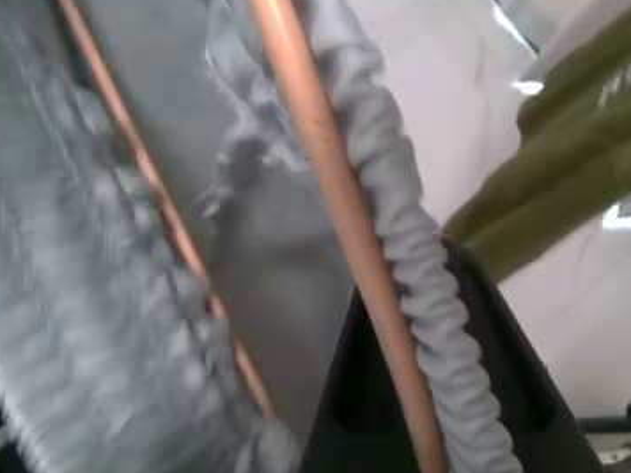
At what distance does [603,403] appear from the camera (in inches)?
46.64

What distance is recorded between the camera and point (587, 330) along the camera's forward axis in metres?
1.241

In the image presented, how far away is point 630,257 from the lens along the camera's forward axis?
1322mm

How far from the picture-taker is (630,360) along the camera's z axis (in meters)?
1.236

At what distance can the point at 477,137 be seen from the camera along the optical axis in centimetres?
133.9

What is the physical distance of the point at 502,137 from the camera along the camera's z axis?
1352 millimetres

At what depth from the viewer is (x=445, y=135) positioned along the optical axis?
132.0 cm

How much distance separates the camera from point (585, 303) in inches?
49.64

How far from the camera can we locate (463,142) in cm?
132.5
